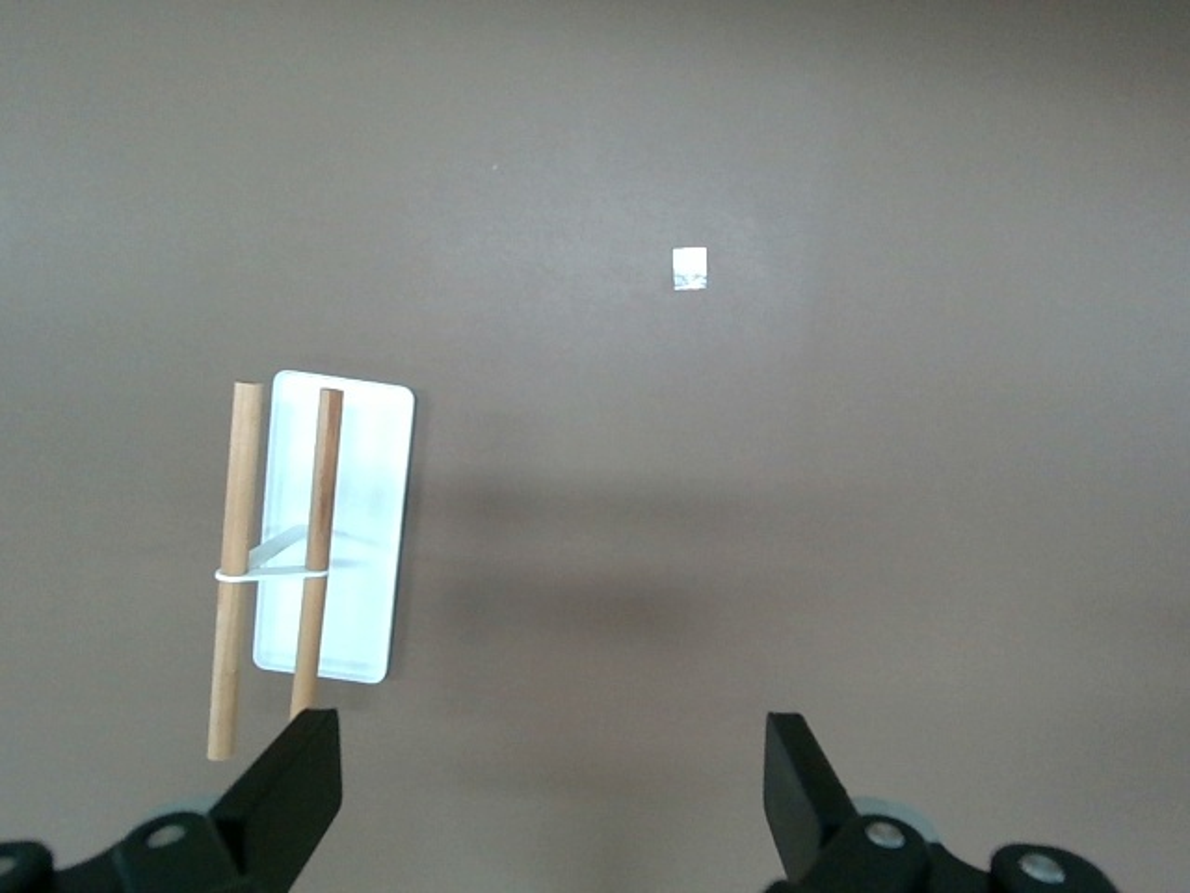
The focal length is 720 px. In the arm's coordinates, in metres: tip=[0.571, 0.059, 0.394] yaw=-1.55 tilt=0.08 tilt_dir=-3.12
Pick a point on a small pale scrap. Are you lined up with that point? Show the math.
Small pale scrap: pixel (688, 259)
Going straight down, the gripper lands at: (587, 447)
Gap right in the picture ≈ 0.079 m
Gap up in the picture ≈ 0.141 m
Picture right, in the arm's axes = (cos(yaw), sin(yaw)) = (cos(-1.55), sin(-1.55)) = (0.021, -1.000)
Picture up, in the arm's axes = (-sin(yaw), cos(yaw)) = (1.000, 0.021)
Move = gap right · picture right + gap up · picture up = 0.079 · (0.021, -1.000) + 0.141 · (1.000, 0.021) = (0.143, -0.076) m
Goal = tip + move = (0.571, 0.059) + (0.143, -0.076) = (0.714, -0.017) m
Distance to move = √(0.143² + (-0.076)²) = 0.162 m
Lined up (within 0.02 m)? 0.162 ≥ 0.02, so no
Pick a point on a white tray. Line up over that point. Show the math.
White tray: pixel (378, 410)
Going straight down, the gripper lands at: (587, 447)
Gap right in the picture ≈ -0.158 m
Gap up in the picture ≈ 0.033 m
Picture right, in the arm's axes = (cos(yaw), sin(yaw)) = (cos(-1.55), sin(-1.55)) = (0.021, -1.000)
Picture up, in the arm's axes = (-sin(yaw), cos(yaw)) = (1.000, 0.021)
Move = gap right · picture right + gap up · picture up = -0.158 · (0.021, -1.000) + 0.033 · (1.000, 0.021) = (0.030, 0.159) m
Goal = tip + move = (0.571, 0.059) + (0.030, 0.159) = (0.601, 0.218) m
Distance to move = √(0.030² + 0.159²) = 0.162 m
Lined up already (within 0.02 m)? 0.162 ≥ 0.02, so no
